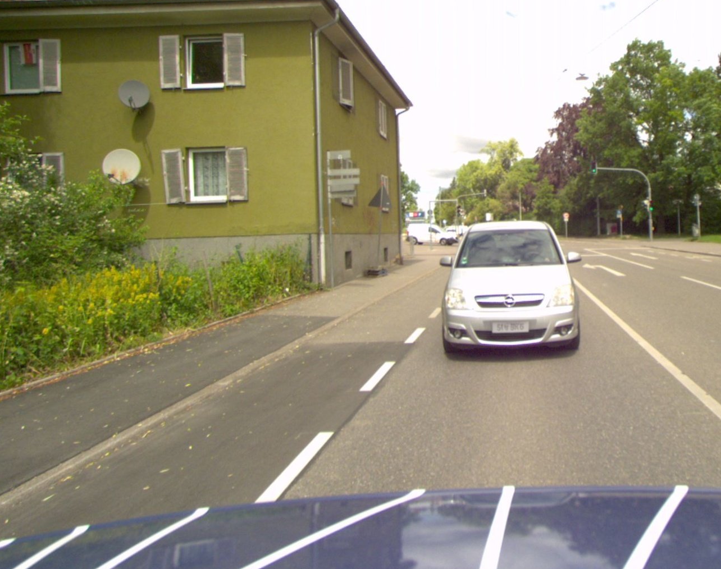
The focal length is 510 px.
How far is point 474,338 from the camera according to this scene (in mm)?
5506

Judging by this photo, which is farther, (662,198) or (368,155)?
(662,198)

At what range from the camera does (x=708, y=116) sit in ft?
116

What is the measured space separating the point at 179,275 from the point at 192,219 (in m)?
4.91

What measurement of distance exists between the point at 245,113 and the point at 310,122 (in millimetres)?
1583

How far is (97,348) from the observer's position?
24.9 ft

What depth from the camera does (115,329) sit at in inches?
309

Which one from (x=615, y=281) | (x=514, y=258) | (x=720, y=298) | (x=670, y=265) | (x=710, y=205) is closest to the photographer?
(x=514, y=258)

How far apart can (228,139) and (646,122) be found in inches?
1653

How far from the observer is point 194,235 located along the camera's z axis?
13.8m

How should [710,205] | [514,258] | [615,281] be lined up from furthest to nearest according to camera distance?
1. [710,205]
2. [615,281]
3. [514,258]

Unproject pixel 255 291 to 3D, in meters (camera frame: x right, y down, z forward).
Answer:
(-1.85, 0.09, 11.09)

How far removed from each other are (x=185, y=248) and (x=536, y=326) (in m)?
10.3

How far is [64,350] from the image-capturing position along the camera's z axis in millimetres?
7112

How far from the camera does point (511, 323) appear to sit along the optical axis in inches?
212

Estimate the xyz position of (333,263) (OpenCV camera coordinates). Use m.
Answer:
(-0.52, -0.57, 14.06)

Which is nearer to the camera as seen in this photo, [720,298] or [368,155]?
[720,298]

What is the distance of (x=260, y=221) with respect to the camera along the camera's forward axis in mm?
13311

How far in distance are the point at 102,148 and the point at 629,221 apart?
5126 cm

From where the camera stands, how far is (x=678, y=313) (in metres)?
7.88

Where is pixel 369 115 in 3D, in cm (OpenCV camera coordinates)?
(43, -563, 1727)

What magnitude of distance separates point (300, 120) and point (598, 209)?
4461 centimetres

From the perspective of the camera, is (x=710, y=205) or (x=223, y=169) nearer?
(x=223, y=169)
